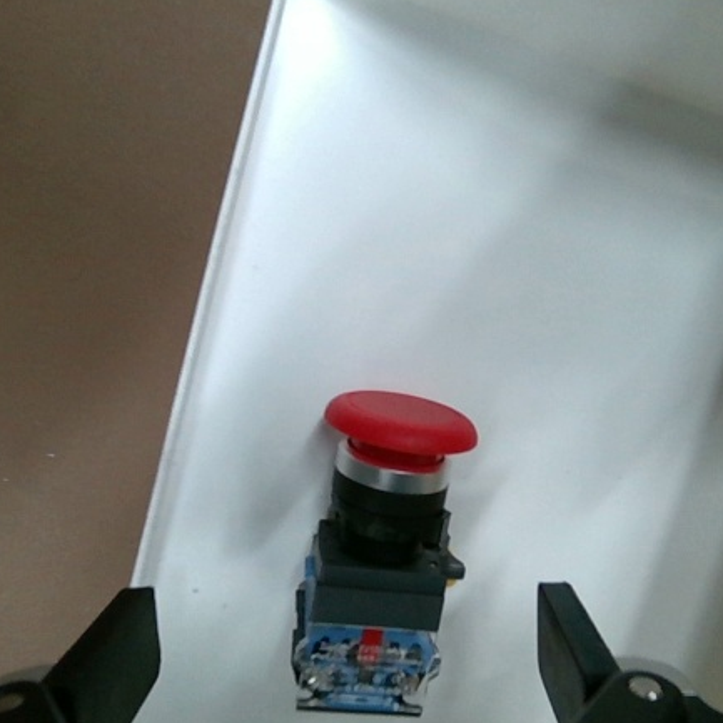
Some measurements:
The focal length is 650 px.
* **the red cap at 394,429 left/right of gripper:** Right.
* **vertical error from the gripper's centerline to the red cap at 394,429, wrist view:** Up by 4.5 centimeters.
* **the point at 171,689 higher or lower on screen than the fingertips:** Lower.
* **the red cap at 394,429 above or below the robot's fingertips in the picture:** Above.
